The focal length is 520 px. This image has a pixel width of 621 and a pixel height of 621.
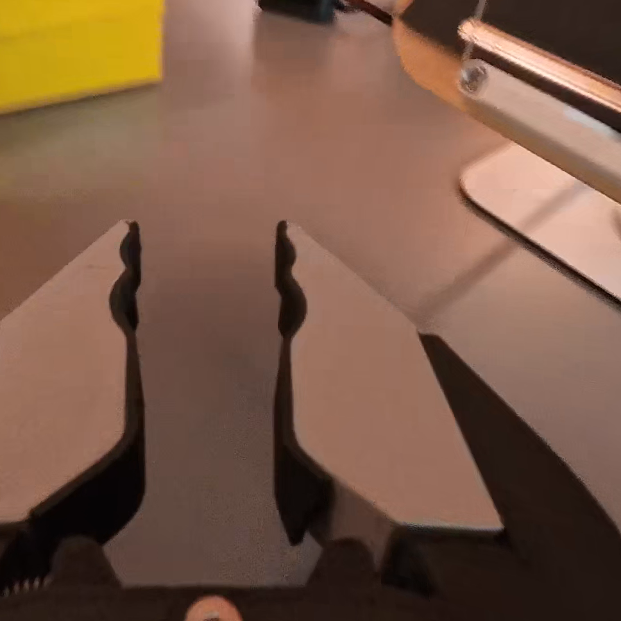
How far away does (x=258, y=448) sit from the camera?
0.217 meters

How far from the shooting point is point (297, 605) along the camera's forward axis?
5.5 centimetres

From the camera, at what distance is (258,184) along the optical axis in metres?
0.321

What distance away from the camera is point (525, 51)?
24.7cm

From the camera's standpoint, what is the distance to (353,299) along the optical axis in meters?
0.105

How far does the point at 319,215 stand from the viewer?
1.024 ft

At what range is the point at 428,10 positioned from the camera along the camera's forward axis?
270 mm

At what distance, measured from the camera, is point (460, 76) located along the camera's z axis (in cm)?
24.7

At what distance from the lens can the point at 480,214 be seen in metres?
0.336
